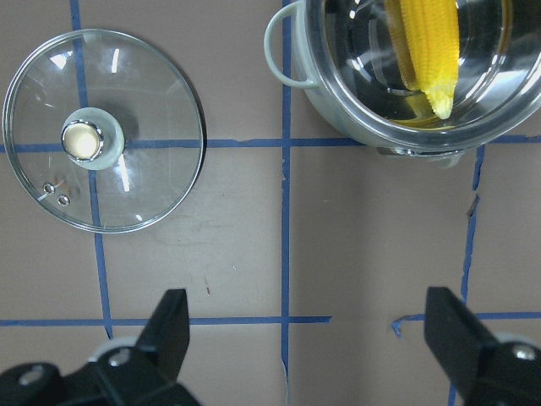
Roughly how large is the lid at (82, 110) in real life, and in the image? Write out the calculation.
Physical size: about 23.9 cm
Opposite edges: (29, 57), (177, 205)
Size in the image = sqrt((177 - 29)^2 + (205 - 57)^2) = 209 px
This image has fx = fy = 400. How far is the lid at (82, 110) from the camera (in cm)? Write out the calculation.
Distance = focal length * physical size / size in the image = 400 * 23.9 / 209 = 45.7 cm
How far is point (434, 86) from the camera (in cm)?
38.8
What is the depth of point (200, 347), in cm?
54.0
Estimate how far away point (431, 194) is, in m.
0.496
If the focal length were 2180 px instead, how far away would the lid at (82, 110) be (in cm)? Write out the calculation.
Distance = focal length * physical size / size in the image = 2180 * 23.9 / 209 = 249.3 cm
